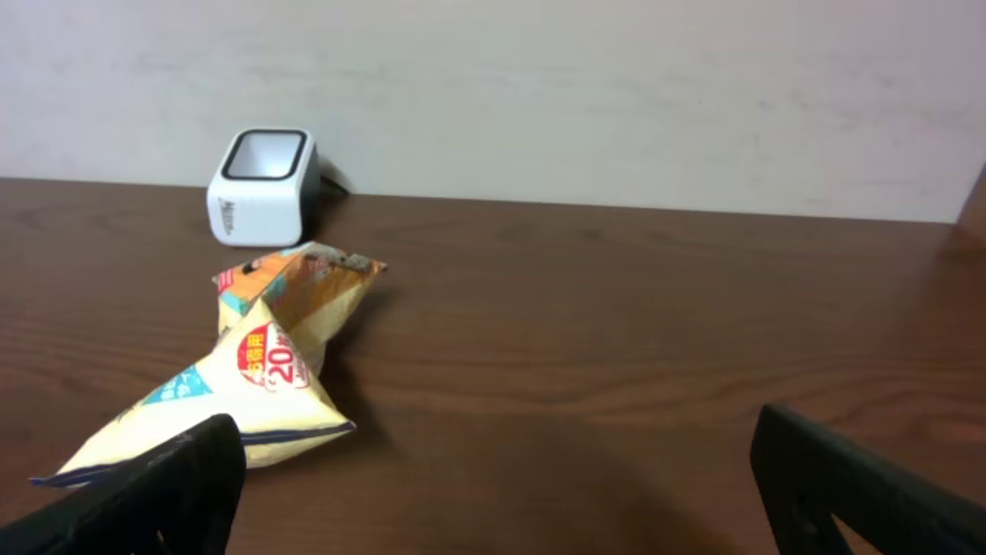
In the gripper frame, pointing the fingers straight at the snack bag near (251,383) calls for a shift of 10.9 cm left and 6.9 cm down.
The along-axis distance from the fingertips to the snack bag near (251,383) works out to 11.5 cm.
